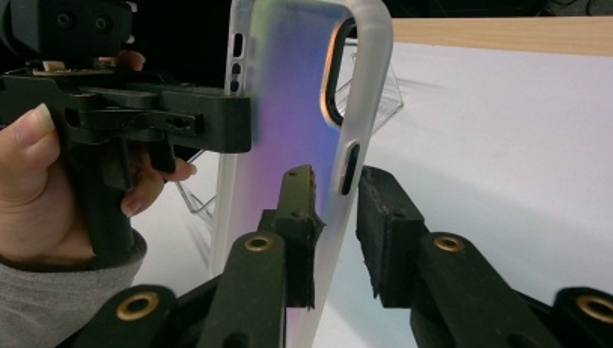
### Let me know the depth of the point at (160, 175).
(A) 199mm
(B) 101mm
A

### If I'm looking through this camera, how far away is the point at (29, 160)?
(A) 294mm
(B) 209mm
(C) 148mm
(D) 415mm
C

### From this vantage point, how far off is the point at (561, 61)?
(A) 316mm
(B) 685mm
A

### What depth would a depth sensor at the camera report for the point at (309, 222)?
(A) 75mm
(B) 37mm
A

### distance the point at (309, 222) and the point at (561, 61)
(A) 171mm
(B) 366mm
B

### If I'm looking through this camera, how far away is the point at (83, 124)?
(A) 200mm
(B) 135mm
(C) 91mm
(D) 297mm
B

